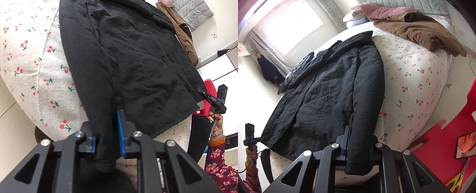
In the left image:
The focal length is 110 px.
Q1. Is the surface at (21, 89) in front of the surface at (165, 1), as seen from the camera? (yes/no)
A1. Yes.

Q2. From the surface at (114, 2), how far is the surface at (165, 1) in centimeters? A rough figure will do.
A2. ~133 centimeters.

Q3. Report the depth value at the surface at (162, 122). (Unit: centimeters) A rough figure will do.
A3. ~18 centimeters.

